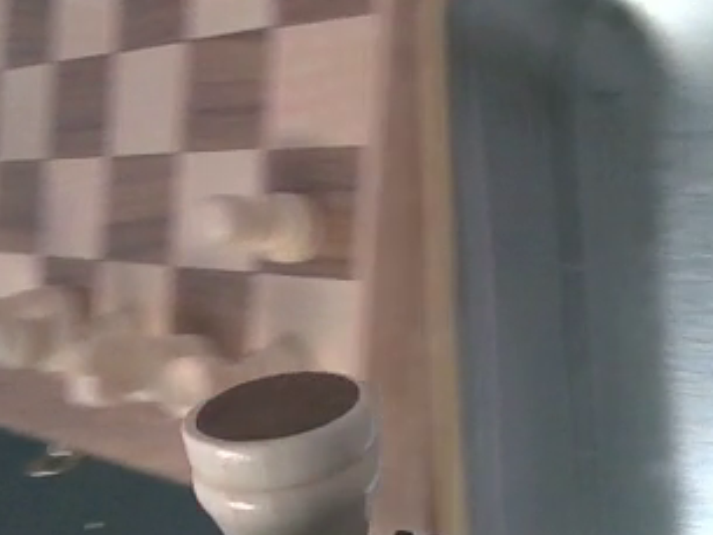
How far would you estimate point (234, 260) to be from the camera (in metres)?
0.22

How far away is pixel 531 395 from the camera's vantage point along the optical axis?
17.1 centimetres

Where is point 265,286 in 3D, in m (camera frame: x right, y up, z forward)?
(-0.022, -0.004, 0.217)

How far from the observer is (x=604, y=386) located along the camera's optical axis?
0.19 m

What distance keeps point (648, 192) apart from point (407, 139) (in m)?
0.05

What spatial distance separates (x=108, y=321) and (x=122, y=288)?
1.3 centimetres

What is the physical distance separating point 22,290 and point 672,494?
197 millimetres

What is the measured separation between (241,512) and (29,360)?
156 millimetres

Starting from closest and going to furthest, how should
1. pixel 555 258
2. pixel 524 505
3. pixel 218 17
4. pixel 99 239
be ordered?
pixel 524 505 < pixel 555 258 < pixel 218 17 < pixel 99 239

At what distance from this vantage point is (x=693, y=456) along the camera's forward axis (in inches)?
6.96

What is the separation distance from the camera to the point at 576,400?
0.19m

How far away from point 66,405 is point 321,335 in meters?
0.10

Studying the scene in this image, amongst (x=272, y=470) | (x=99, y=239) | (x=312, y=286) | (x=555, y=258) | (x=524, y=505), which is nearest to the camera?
(x=272, y=470)

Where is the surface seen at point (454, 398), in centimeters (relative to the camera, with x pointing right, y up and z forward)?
(1.6, -2.1, 14.8)

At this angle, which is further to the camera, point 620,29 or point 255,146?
point 255,146

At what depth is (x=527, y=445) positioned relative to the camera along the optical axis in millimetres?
167

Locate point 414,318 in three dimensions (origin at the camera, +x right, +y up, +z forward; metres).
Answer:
(0.012, -0.011, 0.191)

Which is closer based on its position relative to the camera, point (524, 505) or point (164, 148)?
point (524, 505)

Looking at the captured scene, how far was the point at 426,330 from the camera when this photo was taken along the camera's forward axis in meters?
0.19

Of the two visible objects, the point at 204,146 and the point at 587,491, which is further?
the point at 204,146

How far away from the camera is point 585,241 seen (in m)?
0.19

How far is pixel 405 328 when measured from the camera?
0.19 metres

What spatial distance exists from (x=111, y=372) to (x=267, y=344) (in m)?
0.04
